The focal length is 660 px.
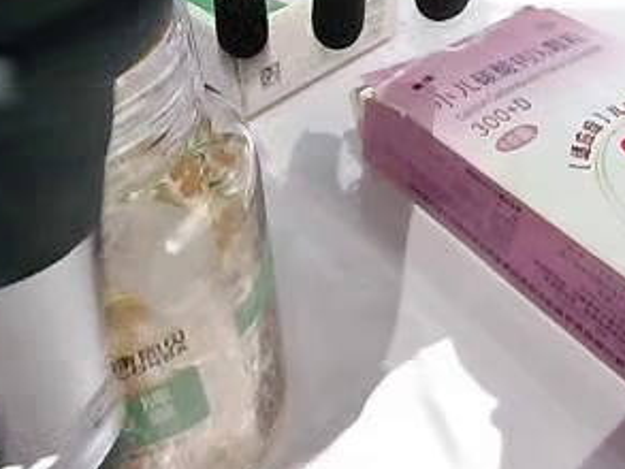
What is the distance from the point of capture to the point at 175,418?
0.125m

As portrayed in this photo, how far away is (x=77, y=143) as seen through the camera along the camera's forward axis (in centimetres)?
6.3

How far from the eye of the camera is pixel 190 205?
10.9 centimetres

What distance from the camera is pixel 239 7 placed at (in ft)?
0.472

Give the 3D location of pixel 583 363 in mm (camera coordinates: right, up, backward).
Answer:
(69, -33, -172)

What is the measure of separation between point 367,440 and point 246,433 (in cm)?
3.3

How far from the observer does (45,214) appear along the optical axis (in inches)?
2.57

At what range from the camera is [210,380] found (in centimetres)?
12.6

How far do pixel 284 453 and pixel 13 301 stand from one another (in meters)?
0.108

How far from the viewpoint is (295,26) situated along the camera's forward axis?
0.225 metres

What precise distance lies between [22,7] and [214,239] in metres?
0.065

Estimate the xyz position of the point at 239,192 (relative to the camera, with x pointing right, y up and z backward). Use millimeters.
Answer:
(-13, 7, -115)

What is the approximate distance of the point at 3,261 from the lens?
0.065 metres
